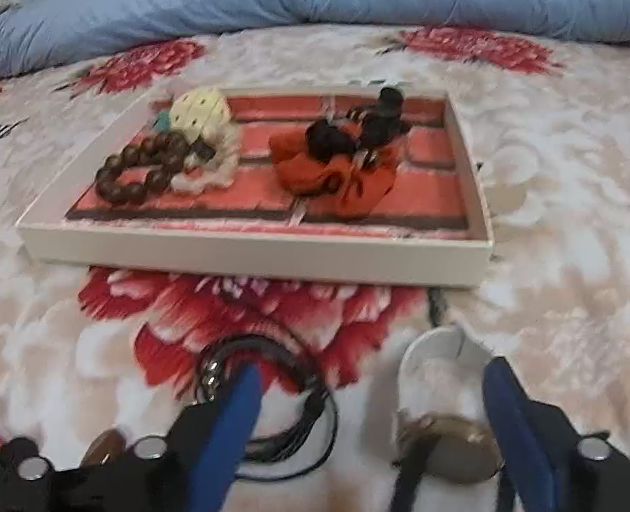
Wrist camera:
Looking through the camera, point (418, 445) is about 16 centimetres away.
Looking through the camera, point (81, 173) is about 35 centimetres away.
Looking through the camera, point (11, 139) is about 50 centimetres away.
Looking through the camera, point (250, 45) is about 65 centimetres away.
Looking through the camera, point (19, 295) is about 27 centimetres away.
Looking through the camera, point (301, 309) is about 25 centimetres away.
